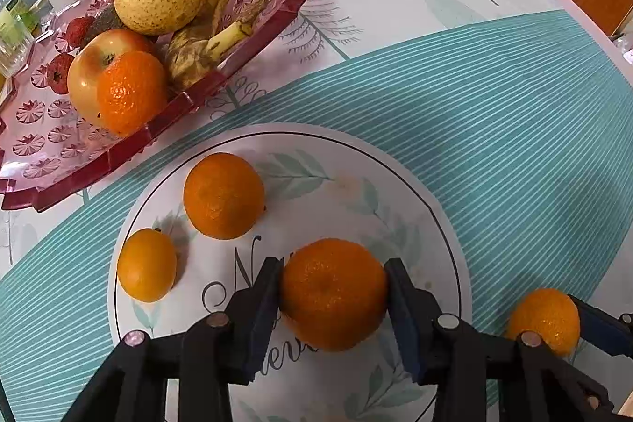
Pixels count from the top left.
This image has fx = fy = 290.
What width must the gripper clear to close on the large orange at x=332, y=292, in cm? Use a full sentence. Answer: The large orange at x=332, y=292 has a width of 4.1 centimetres.
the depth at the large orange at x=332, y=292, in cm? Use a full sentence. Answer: Looking through the camera, the large orange at x=332, y=292 is about 9.9 centimetres away.
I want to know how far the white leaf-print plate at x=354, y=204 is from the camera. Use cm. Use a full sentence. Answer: The camera sees the white leaf-print plate at x=354, y=204 at a depth of 14.7 centimetres.
